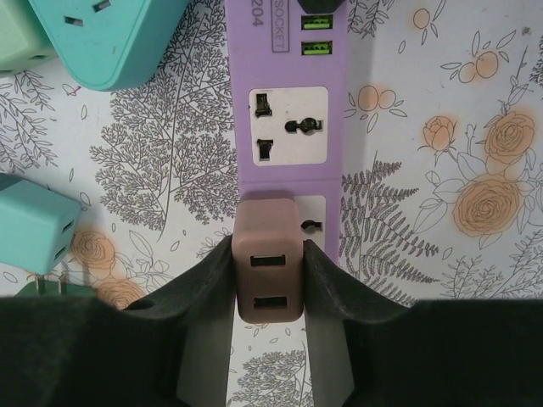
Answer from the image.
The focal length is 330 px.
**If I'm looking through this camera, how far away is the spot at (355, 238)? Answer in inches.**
About 8 inches

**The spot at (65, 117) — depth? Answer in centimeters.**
About 17 centimeters

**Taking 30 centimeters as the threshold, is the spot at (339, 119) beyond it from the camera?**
No

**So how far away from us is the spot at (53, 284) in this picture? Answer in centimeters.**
About 21 centimeters

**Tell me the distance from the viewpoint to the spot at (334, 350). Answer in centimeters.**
About 6 centimeters

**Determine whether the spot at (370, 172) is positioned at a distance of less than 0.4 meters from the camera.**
Yes

